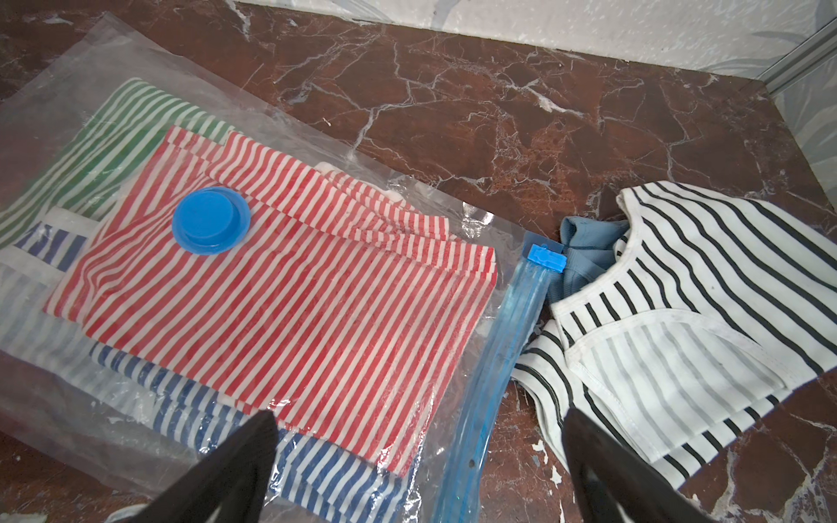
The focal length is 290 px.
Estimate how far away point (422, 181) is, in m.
0.311
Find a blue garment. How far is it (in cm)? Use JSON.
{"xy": [588, 236], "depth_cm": 30.0}
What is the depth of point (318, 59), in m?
0.338
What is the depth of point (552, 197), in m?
0.336
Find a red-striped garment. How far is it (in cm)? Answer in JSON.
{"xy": [324, 322], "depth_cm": 22.8}
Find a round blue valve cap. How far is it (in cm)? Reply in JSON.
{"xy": [210, 224], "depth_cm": 21.7}
